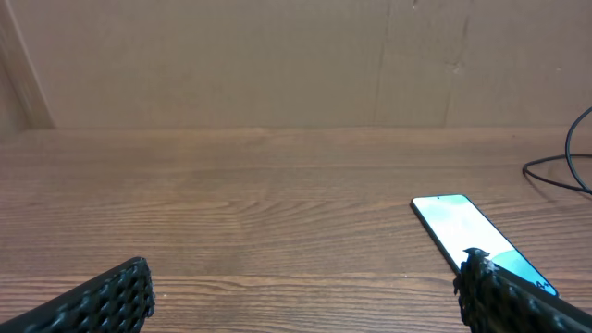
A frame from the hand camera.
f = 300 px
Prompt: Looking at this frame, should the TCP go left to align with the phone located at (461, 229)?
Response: No

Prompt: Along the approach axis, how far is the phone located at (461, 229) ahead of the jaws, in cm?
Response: 20

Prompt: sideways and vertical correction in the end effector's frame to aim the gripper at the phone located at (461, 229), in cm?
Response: 19 to the right / 14 down

